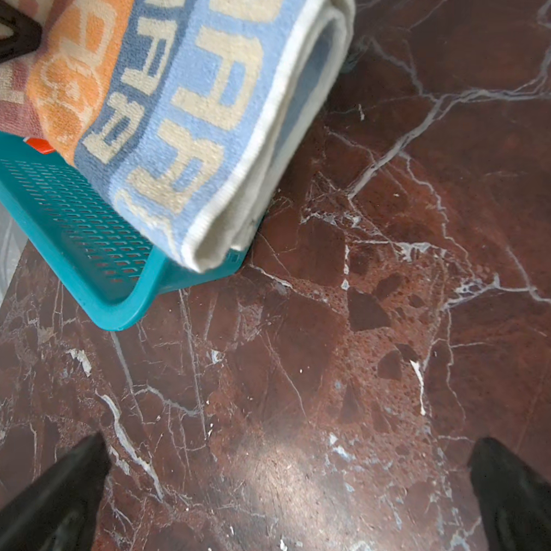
Input: Should a centred tool travel away from or towards the right side of the frame to grab the cloth seen at <175, 82>?
Output: away from
Input: If this photo were rotated a quarter turn anticlockwise, which part would the cloth seen at <175, 82> end up in, bottom or top?
Output: bottom
